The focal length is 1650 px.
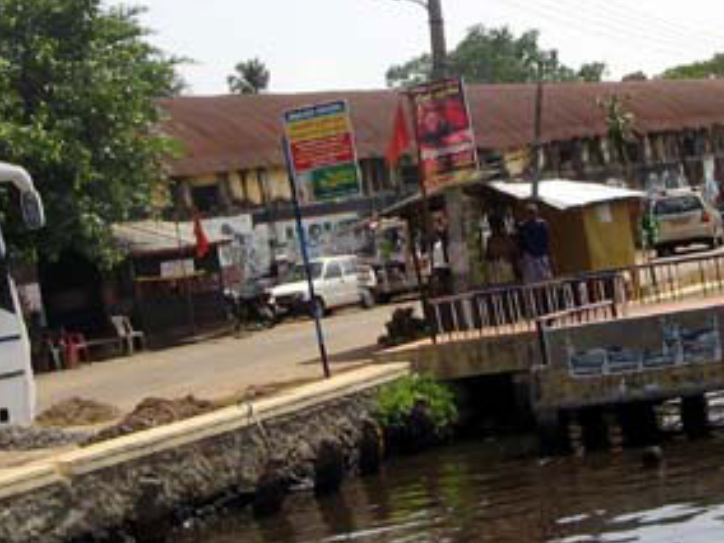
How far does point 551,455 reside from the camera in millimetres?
19330

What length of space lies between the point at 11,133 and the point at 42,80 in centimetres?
236

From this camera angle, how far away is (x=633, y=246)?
27850 millimetres

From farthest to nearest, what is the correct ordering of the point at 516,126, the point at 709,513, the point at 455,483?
1. the point at 516,126
2. the point at 455,483
3. the point at 709,513

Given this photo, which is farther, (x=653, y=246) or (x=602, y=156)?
(x=602, y=156)

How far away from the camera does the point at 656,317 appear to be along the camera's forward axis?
19.3 m

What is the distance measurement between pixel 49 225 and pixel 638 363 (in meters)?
17.8

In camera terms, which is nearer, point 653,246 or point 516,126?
point 653,246

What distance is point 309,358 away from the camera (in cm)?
2566

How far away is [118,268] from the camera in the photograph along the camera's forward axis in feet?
119

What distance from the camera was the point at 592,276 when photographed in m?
23.0

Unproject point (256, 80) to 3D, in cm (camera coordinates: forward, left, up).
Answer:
(7280, 463, 840)

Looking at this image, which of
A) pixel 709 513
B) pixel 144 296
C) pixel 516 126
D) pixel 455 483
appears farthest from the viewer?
pixel 516 126

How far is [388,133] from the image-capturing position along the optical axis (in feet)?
145

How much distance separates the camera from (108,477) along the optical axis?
15983 millimetres

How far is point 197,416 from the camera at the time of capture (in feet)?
59.0

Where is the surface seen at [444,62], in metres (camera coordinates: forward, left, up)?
(28.97, -1.46, 3.69)

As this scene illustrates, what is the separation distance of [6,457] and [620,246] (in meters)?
12.5

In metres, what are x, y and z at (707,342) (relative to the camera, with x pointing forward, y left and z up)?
(19.06, -4.03, -0.84)

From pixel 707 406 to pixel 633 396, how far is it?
1520 mm

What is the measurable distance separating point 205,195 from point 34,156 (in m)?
6.55

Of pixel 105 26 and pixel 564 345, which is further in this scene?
pixel 105 26

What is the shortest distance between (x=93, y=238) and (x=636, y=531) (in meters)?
22.1
